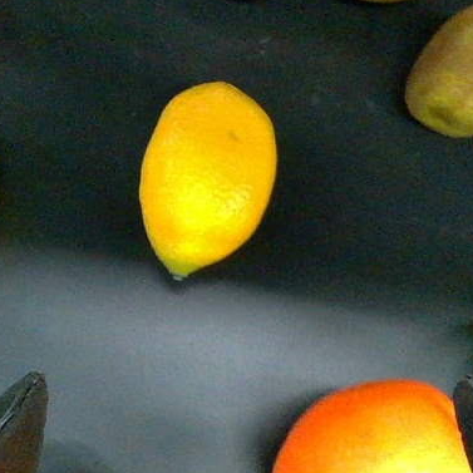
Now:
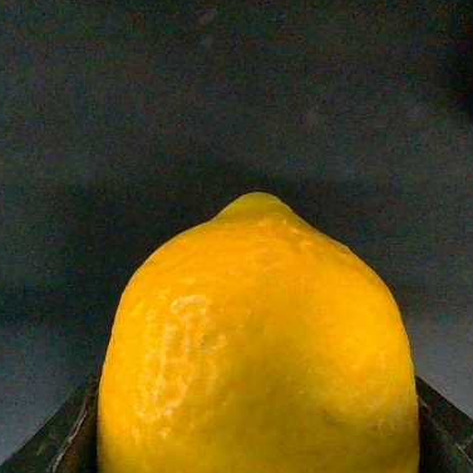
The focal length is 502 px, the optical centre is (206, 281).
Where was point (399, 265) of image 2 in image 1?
[354, 183]
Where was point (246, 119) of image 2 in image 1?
[278, 95]
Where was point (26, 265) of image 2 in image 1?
hidden
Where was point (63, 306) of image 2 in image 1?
hidden
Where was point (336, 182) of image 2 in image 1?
[324, 134]
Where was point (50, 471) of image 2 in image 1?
on the gripper
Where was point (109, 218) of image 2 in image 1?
hidden
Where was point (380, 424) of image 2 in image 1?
moved
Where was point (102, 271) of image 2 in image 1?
hidden
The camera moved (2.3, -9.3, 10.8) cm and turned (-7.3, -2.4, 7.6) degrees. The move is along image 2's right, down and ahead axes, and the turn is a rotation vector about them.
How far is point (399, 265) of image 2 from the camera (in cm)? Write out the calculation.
Same point in image 1: (354, 183)
Lens distortion: small
With the camera's turn undone = (354, 183) rotated by (7.3, 2.4, -7.6) degrees = (364, 91)
Disparity in y = 91 − 265 = -174 px
Pixels from centre = 91 − 281 = -190 px
Depth = (focal length × move down − pixels from centre × move ahead) / disparity = (502 × (-9.3) − (-190) × 10.8) / (-174) = (-4668.6 − (-2052)) / (-174) = -2616.6 / (-174) = 15.0 cm
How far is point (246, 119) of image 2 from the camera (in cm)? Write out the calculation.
Same point in image 1: (278, 95)
Lens distortion: small
With the camera's turn undone = (278, 95) rotated by (7.3, 2.4, -7.6) degrees = (273, 7)
Disparity in y = 7 − 119 = -112 px
Pixels from centre = 7 − 281 = -274 px
Depth = (focal length × move down − pixels from centre × move ahead) / disparity = (502 × (-9.3) − (-274) × 10.8) / (-112) = (-4668.6 − (-2959.2)) / (-112) = -1709.4 / (-112) = 15.3 cm
